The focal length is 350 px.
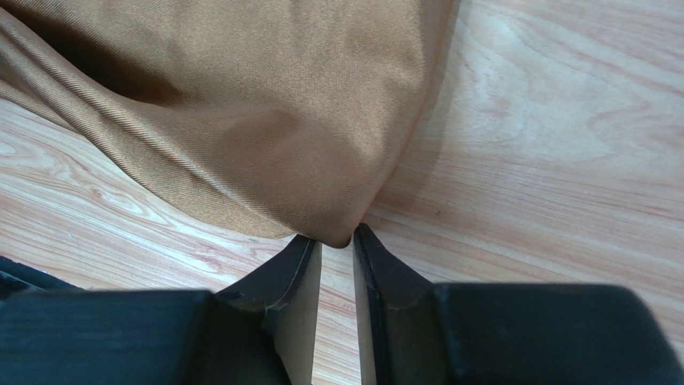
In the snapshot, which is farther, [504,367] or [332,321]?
[332,321]

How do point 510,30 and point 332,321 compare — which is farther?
point 332,321

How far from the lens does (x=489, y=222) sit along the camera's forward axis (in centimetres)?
13.7

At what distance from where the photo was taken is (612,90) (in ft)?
0.365

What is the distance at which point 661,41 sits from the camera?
104 mm

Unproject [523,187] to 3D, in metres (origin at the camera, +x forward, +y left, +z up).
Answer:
(0.129, -0.070, 0.001)

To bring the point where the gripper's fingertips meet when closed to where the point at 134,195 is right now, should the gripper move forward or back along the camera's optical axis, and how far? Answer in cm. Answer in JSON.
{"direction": "forward", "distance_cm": 2.7}

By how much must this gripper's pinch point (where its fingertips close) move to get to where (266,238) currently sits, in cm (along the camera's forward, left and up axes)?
(1.7, 3.4, -0.6)

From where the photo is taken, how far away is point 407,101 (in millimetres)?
124

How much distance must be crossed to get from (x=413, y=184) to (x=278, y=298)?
0.277 ft

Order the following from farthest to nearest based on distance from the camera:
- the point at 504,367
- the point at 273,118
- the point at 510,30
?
the point at 273,118
the point at 510,30
the point at 504,367

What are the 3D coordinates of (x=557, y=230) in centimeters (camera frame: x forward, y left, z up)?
(13.2, -8.5, -1.5)

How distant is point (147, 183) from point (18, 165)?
0.401ft

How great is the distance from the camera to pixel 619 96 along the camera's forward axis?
4.39 inches

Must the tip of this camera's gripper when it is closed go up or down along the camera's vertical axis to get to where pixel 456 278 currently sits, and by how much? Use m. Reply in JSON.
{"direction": "down", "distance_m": 0.021}

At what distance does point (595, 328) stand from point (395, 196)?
0.367 ft

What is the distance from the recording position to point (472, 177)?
13.3 centimetres

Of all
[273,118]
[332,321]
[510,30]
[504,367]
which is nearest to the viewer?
[504,367]

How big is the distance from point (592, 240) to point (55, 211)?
26.7cm

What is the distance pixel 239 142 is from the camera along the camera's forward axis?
12.5cm

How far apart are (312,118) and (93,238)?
154 millimetres

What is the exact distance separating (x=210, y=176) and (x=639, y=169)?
5.82 inches

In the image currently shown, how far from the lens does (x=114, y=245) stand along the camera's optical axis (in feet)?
0.636

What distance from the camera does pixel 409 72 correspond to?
0.121 meters

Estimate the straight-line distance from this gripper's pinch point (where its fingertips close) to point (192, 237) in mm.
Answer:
80

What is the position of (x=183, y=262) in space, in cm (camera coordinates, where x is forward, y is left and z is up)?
(18.6, 8.3, -3.8)

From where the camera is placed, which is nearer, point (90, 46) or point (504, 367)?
point (504, 367)
